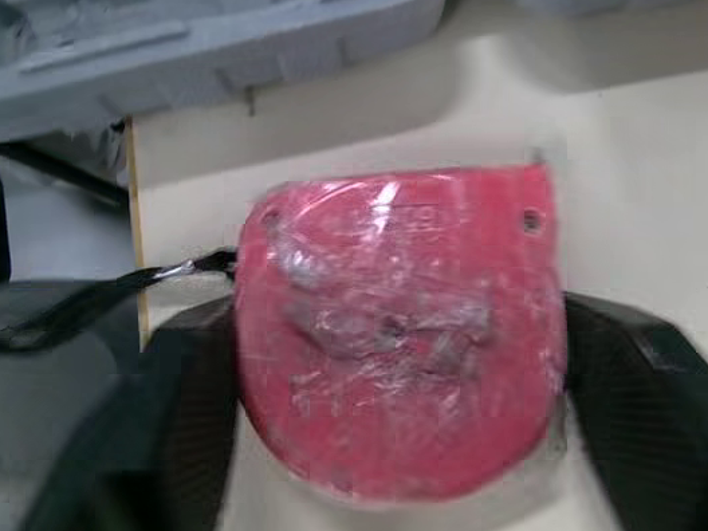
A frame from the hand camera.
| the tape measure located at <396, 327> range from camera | 84 mm |
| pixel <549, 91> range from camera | 111 mm |
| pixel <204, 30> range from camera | 100 mm |
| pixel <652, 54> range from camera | 110 mm |
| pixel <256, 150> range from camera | 113 mm |
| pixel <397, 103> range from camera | 112 mm |
